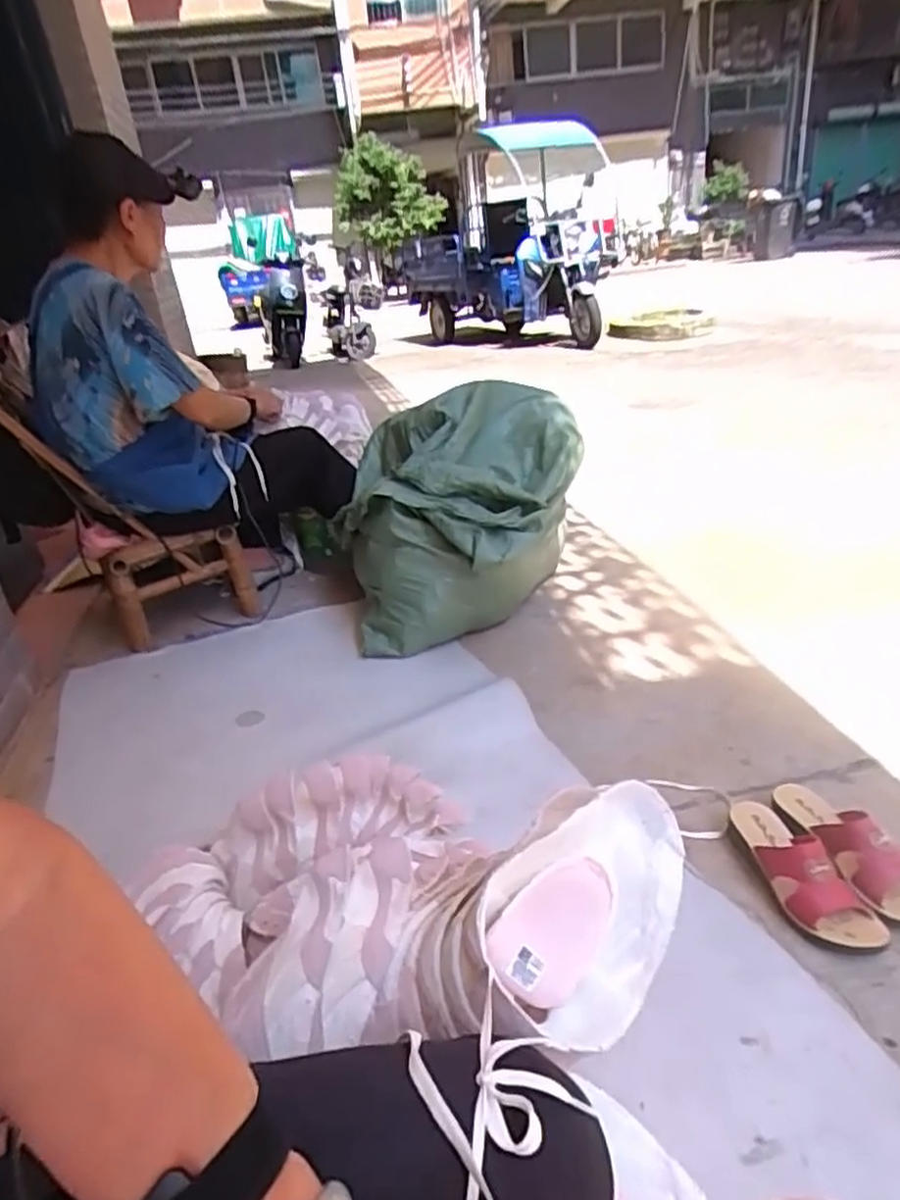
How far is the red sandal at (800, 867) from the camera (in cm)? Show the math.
Opposite edges: (740, 801), (860, 951)
True size ≈ 23.9 cm
Apparent size = √((860 − 740)² + (951 − 801)²) = 192 px
Focal length ≈ 690 px
Distance = focal length × true size / apparent size = 690 × 23.9 / 192 = 85.9 cm
